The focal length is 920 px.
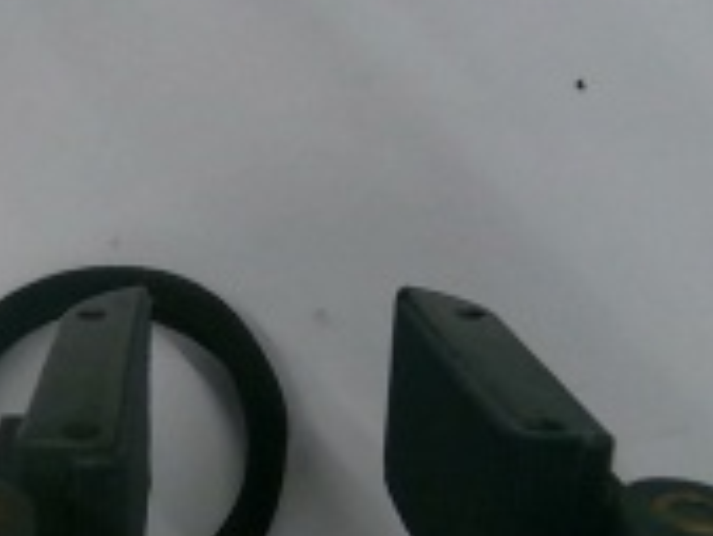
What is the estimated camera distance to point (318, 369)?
0.123 meters

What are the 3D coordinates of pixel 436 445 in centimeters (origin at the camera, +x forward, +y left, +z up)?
(8.8, -0.7, -1.7)

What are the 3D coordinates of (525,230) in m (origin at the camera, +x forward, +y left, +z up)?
(0.134, -0.023, 0.005)

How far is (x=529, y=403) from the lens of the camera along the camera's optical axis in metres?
0.078

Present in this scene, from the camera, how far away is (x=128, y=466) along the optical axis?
0.225ft

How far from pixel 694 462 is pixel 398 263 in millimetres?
49

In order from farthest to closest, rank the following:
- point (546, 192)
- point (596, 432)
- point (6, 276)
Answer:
1. point (546, 192)
2. point (6, 276)
3. point (596, 432)

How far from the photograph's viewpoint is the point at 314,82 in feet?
0.425

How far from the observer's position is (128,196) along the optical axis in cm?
12.0

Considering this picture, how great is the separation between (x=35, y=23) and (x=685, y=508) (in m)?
0.098

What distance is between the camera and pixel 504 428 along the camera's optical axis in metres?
0.075

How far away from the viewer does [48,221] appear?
0.117 meters

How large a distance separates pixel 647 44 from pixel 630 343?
0.044 m

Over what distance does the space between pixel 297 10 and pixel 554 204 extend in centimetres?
4.5

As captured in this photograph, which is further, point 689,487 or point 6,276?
point 6,276

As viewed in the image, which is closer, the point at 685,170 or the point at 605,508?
the point at 605,508

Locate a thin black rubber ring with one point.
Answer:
(229, 432)

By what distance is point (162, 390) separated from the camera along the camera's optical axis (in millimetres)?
117
